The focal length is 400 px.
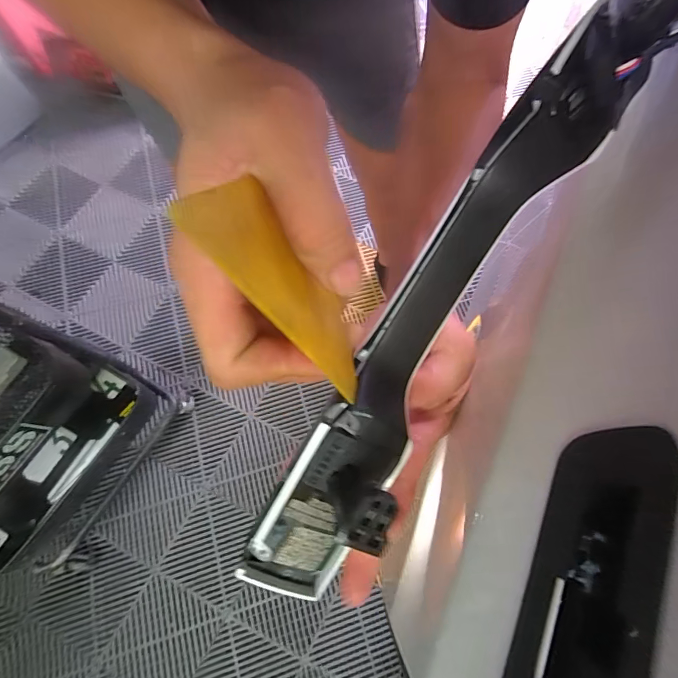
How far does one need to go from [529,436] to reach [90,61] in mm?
1768

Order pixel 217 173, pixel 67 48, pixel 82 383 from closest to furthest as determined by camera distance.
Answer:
pixel 217 173 < pixel 82 383 < pixel 67 48

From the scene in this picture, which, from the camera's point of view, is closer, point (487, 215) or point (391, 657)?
point (487, 215)

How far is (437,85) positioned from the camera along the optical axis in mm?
320

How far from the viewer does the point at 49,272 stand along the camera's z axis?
48.84 inches

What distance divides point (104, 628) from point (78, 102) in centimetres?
149.4

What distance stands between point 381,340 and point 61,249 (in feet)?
4.441

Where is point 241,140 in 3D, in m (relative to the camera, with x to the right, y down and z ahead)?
(-0.030, -0.063, 0.132)

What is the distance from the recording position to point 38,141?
137.1 centimetres

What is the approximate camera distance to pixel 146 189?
134.5 cm

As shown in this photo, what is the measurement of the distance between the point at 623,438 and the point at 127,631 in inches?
46.35

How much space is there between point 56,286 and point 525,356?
1378 millimetres

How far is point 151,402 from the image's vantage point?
3.045 ft

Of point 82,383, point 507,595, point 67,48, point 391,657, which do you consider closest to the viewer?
point 507,595

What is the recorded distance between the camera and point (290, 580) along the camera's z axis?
18.9 centimetres

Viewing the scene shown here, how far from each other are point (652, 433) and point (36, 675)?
129.2cm

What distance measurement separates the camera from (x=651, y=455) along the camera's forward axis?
0.083 meters

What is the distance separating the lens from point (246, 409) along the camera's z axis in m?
1.081

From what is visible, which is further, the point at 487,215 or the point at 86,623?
the point at 86,623

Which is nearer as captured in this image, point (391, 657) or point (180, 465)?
point (391, 657)

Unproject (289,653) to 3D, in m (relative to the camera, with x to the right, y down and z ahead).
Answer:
(-0.102, 0.694, 0.894)

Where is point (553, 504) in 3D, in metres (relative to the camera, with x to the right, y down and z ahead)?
(0.063, 0.049, 0.110)

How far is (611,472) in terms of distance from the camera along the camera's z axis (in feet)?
0.310
